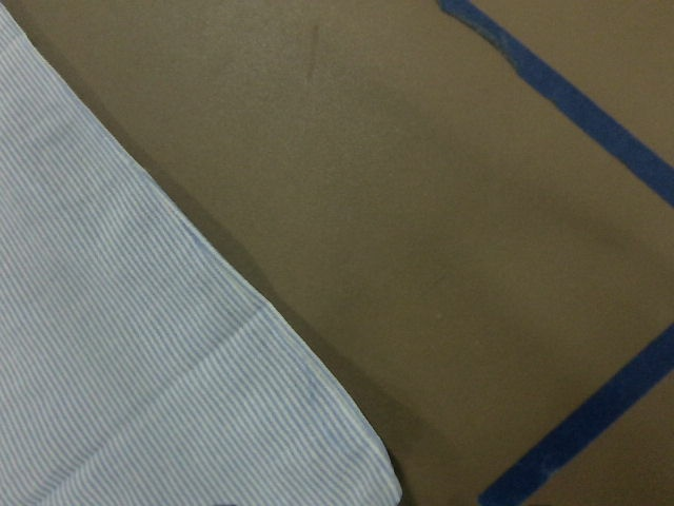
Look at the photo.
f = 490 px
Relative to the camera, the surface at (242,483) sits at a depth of 17.5 centimeters.
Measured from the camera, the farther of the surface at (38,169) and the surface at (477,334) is the surface at (38,169).
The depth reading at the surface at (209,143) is 20.5 centimeters.
